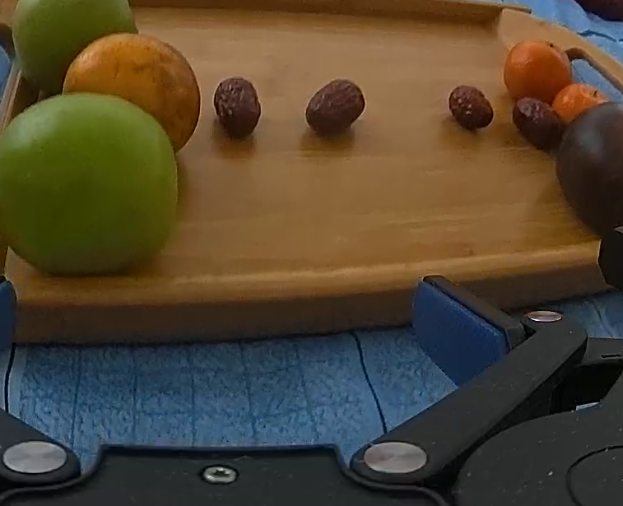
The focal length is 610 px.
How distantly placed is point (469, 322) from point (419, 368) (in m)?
0.082

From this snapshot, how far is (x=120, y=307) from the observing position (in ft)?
0.553

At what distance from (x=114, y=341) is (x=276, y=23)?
24.1 centimetres

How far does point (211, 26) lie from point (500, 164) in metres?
0.181

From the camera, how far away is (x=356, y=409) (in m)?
0.181

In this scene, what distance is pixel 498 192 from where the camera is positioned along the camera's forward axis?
26.7 cm

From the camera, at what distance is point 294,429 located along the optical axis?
0.173 meters

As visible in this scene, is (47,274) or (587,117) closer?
(47,274)

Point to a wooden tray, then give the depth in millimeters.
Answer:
(353,239), 231 millimeters

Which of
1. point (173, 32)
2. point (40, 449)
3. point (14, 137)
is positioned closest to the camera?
point (40, 449)

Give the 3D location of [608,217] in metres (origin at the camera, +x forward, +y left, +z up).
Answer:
(0.246, -0.130, 0.010)

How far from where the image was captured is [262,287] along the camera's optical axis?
0.591 feet

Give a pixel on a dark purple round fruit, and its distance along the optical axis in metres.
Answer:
[620, 169], 0.236 metres

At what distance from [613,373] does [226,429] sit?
109 millimetres

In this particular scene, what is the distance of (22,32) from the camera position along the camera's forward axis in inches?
8.72

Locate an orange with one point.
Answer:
(132, 86)

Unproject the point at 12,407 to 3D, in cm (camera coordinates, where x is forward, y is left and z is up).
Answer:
(15.6, 8.2, -4.7)

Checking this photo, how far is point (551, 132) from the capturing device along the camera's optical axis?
0.294m

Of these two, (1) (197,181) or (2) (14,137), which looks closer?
(2) (14,137)

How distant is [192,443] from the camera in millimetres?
163
